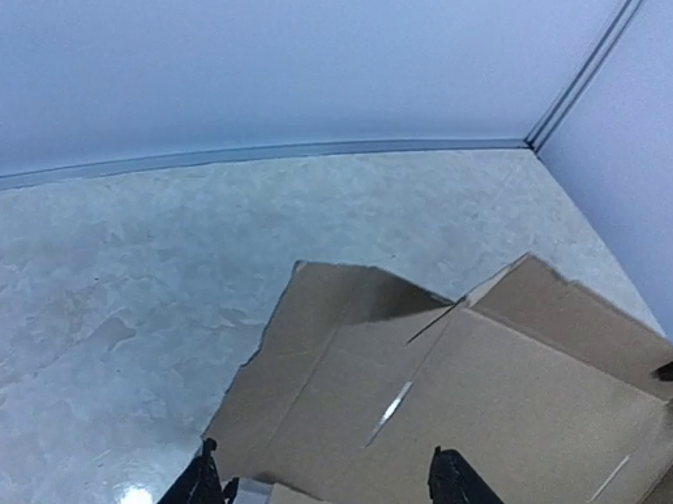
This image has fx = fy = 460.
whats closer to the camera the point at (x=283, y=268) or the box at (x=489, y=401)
the box at (x=489, y=401)

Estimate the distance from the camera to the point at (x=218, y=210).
about 48.6 cm

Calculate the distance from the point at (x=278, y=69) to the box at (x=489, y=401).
about 41.5 cm

